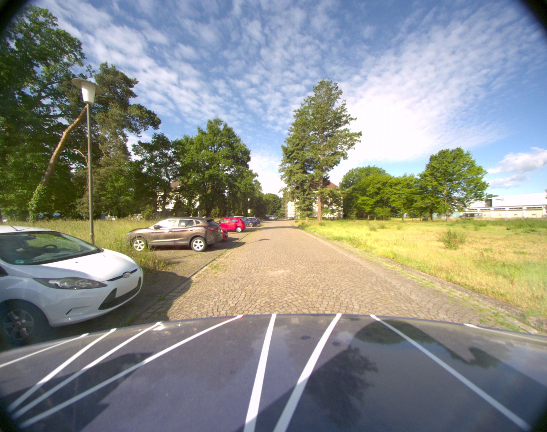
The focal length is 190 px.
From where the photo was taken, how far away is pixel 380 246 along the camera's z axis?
8959 mm

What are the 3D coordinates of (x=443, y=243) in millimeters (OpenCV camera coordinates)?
(8895, 1329, 10115)

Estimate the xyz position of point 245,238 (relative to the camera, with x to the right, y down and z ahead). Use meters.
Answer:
(-2.30, 1.59, 15.22)

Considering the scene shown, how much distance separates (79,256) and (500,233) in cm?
2325

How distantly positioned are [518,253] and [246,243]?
12.1m

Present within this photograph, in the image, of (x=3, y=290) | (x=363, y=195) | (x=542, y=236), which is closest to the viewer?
(x=3, y=290)

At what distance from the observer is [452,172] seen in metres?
31.1

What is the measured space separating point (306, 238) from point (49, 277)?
12271mm

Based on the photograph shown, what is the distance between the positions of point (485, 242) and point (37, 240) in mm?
17452

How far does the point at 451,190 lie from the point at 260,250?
35.4 meters

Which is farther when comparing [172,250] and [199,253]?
[172,250]

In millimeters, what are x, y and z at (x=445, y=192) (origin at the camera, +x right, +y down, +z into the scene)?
(25368, -3753, 28560)

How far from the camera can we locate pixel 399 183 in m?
40.2

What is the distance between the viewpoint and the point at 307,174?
4159 cm

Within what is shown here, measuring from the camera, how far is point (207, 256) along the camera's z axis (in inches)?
334

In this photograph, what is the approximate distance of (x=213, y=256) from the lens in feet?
27.9

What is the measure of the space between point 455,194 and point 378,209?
1381 centimetres

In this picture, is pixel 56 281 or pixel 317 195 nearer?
pixel 56 281

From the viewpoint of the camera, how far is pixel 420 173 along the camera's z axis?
33772 mm

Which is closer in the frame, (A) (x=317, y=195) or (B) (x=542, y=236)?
(B) (x=542, y=236)

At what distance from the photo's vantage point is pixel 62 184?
2335cm

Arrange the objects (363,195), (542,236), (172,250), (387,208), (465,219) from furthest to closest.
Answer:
(363,195) → (387,208) → (465,219) → (542,236) → (172,250)

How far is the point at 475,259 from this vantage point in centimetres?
669
